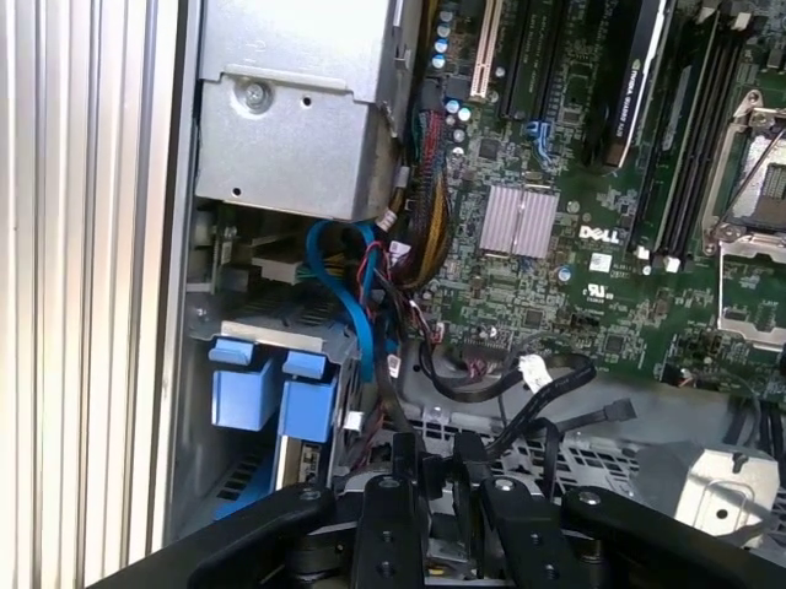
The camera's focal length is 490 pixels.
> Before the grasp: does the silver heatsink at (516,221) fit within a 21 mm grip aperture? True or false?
False
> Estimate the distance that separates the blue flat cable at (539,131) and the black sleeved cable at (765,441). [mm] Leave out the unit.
272
